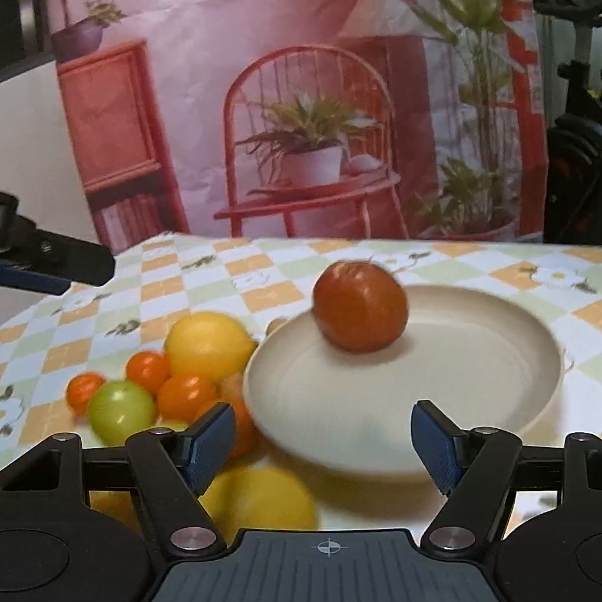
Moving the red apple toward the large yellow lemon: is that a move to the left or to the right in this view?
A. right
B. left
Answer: B.
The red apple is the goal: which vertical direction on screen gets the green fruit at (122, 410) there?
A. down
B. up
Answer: B.
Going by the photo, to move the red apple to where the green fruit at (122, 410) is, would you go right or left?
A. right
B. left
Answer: B.
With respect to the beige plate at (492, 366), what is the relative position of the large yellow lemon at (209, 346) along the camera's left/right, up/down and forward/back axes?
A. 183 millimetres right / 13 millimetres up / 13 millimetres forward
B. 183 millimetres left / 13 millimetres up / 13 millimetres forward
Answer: B.
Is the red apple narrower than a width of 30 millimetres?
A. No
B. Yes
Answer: A.
